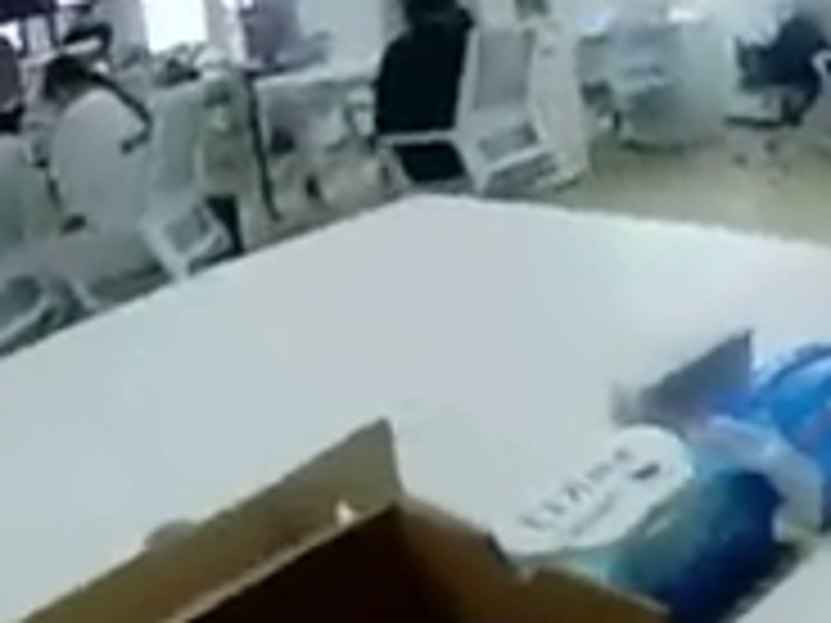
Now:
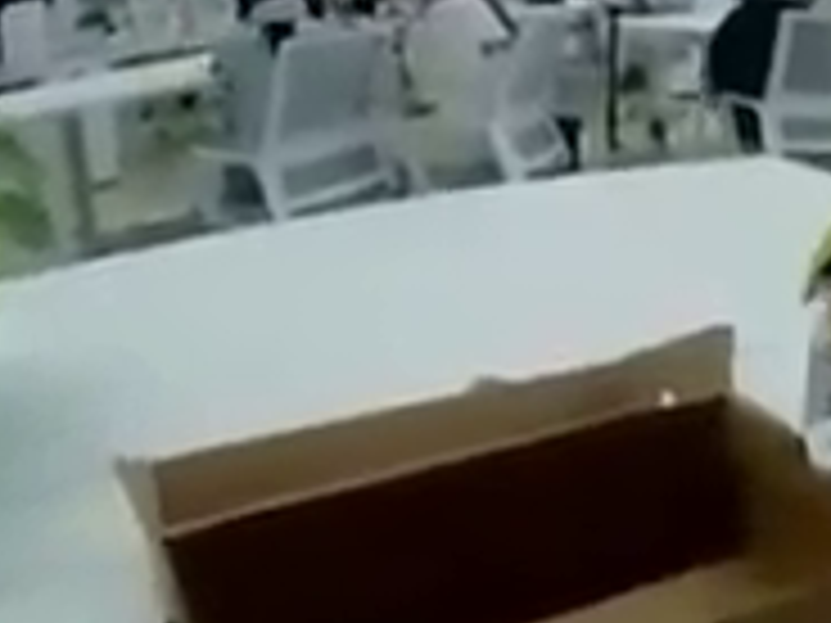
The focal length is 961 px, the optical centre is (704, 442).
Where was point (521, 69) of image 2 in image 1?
[165, 159]
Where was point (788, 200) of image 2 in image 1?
[449, 239]
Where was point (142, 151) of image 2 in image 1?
out of view
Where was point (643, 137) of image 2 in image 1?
[301, 200]
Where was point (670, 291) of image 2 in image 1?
[344, 371]
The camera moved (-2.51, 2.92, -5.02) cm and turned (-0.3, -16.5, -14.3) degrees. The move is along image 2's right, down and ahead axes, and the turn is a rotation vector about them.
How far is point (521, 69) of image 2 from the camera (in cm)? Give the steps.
In image 1: (165, 159)
Lens distortion: too large to triangulate
Estimated depth ≈ 276.5 cm
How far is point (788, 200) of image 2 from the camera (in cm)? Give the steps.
In image 1: (449, 239)
Lens distortion: too large to triangulate
Estimated depth ≈ 118.9 cm
